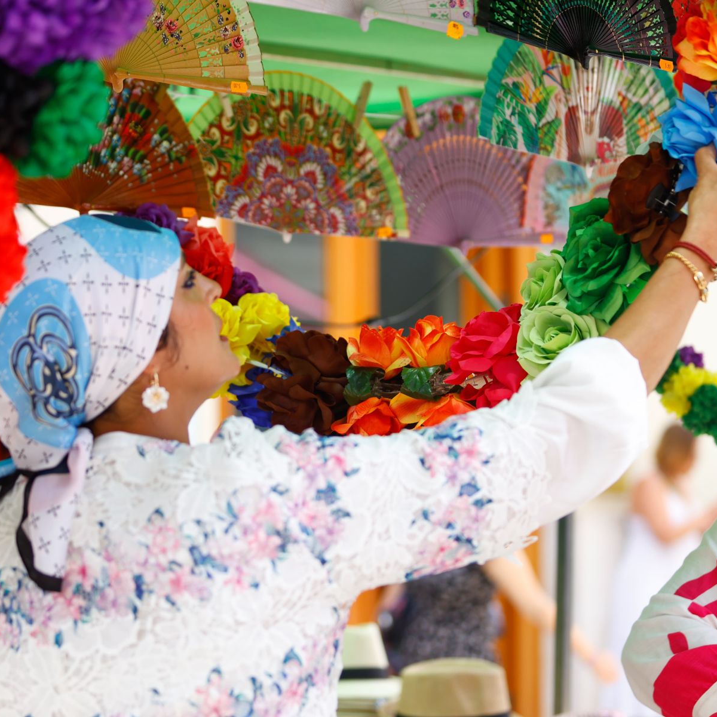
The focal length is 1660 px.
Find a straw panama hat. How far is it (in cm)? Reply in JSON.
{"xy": [451, 703], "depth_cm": 219.7}
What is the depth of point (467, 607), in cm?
281.7
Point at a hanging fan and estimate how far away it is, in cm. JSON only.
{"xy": [298, 162], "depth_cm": 193.9}
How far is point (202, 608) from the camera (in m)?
1.243
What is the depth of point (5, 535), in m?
1.292
